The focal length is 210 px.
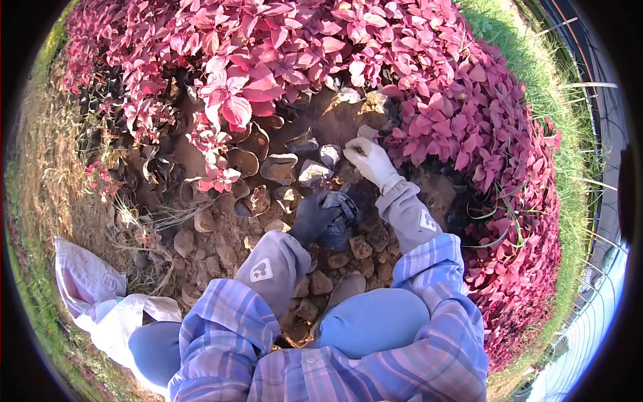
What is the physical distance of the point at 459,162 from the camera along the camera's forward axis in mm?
375

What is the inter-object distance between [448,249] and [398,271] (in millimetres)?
104

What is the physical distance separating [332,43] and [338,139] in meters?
0.28

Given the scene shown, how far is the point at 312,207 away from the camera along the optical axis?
1.268ft

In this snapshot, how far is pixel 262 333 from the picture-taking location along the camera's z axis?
0.25 m

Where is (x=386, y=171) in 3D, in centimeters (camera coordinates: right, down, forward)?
(12.8, -4.7, 37.8)

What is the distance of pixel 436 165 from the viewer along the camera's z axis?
0.55m

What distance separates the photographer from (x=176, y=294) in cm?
43.6

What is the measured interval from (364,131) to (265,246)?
392mm

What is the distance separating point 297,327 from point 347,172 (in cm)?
47.0

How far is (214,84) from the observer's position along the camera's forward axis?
0.842ft

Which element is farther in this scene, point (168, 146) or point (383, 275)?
point (383, 275)

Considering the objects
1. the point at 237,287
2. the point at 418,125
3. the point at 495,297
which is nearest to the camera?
the point at 237,287

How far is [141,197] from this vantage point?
17.11 inches

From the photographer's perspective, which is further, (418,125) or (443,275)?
(418,125)

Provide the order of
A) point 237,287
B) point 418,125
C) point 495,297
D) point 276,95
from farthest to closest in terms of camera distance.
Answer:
point 495,297
point 418,125
point 276,95
point 237,287

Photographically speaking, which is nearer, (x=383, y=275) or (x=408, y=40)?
(x=408, y=40)

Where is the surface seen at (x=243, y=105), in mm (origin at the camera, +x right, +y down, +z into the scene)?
(-118, -140, 281)

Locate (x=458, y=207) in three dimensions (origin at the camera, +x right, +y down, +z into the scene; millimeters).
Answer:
(495, 39, 613)

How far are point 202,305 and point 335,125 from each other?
0.52m

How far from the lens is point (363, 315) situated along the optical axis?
0.694 ft

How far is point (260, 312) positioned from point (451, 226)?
0.67m

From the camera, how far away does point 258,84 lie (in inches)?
11.09
